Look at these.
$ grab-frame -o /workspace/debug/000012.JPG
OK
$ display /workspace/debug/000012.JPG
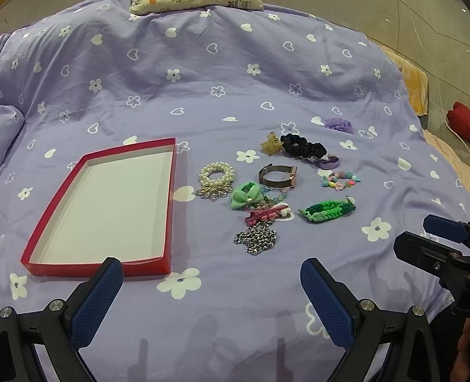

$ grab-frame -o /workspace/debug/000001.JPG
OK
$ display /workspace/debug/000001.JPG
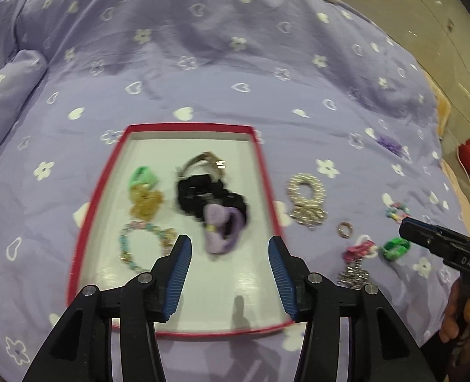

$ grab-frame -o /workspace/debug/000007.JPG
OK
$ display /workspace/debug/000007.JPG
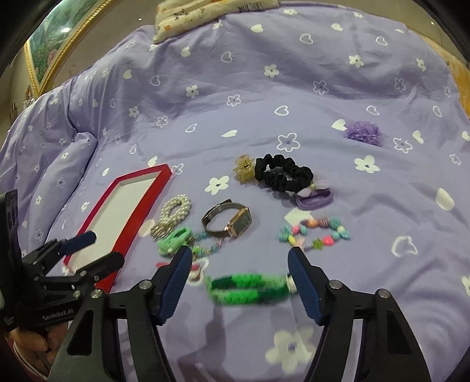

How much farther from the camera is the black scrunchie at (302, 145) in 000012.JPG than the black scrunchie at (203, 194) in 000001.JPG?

15.9 cm

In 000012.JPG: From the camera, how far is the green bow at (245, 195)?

27.6 cm

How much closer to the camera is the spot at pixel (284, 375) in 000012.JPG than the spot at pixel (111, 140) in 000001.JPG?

16.3 cm

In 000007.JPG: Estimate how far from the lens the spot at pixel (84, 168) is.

62.3 cm

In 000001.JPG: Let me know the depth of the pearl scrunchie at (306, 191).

27.5 cm

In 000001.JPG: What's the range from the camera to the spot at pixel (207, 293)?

17.3 cm

